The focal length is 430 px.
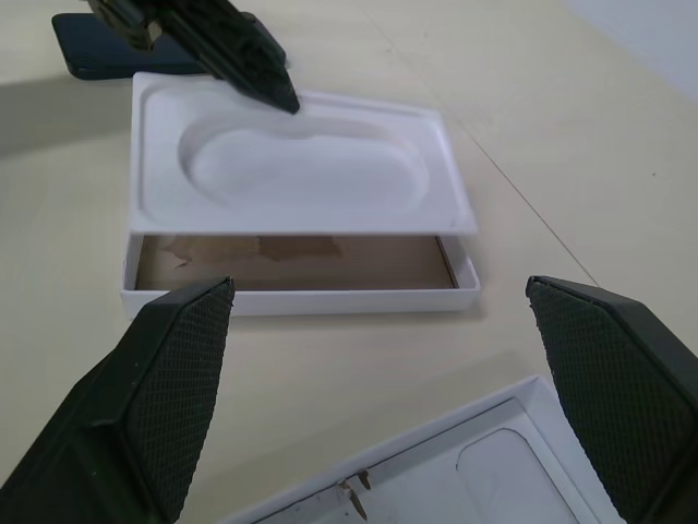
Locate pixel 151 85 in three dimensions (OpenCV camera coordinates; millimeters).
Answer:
(-103, -94, 228)

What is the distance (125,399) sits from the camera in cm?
5.8

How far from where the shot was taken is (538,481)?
0.617ft

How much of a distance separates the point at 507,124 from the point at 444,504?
0.32 m

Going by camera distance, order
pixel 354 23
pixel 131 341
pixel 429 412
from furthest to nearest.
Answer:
pixel 354 23 > pixel 429 412 > pixel 131 341

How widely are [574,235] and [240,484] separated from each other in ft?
0.88

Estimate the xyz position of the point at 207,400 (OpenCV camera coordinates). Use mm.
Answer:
(-25, 26, 80)

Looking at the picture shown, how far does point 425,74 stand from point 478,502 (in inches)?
14.49

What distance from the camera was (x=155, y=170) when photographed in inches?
8.20

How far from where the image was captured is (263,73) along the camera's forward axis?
227mm

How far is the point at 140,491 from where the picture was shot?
0.06 m

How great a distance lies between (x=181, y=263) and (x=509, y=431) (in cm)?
17.7

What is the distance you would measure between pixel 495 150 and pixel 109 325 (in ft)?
1.00

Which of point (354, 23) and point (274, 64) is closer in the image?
point (274, 64)

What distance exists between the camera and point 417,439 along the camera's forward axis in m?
0.19

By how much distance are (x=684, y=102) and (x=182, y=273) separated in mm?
585

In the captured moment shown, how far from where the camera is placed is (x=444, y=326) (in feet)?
0.76

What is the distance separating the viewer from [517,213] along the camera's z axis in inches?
11.96

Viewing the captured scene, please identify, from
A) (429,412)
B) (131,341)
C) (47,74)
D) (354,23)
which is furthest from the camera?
(354,23)

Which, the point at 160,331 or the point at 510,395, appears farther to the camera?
the point at 510,395

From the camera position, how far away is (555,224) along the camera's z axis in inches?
12.12

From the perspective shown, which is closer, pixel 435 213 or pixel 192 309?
pixel 192 309

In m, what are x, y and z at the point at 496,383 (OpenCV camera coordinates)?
(0.077, 0.061, 0.214)
